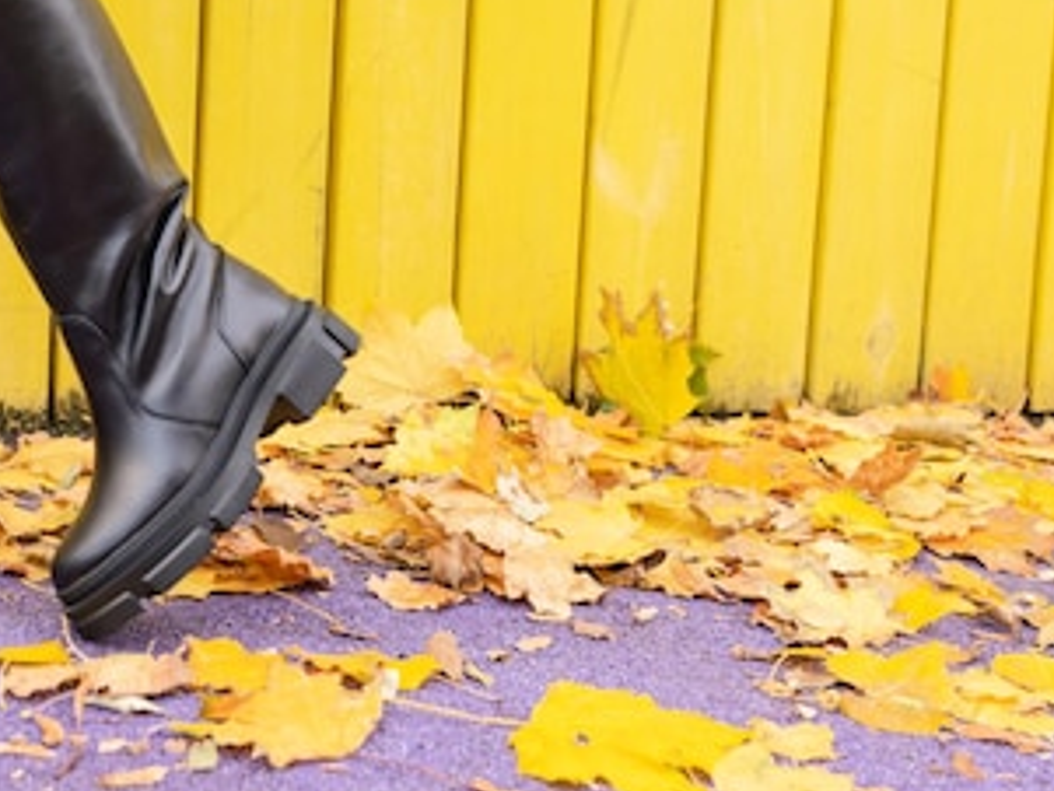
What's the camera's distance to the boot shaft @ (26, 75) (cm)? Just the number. 157
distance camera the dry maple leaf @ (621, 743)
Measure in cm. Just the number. 145
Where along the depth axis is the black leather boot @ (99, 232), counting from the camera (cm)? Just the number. 158
